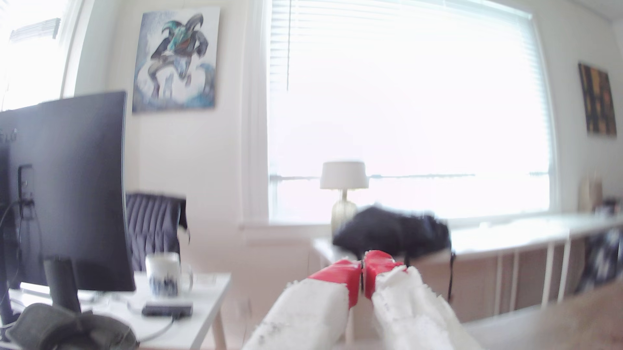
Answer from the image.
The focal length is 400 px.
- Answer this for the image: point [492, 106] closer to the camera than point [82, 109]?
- No.
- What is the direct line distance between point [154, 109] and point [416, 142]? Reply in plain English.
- Around 3.1 ft.
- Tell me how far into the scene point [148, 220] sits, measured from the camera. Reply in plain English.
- I'd estimate 3.0 ft.
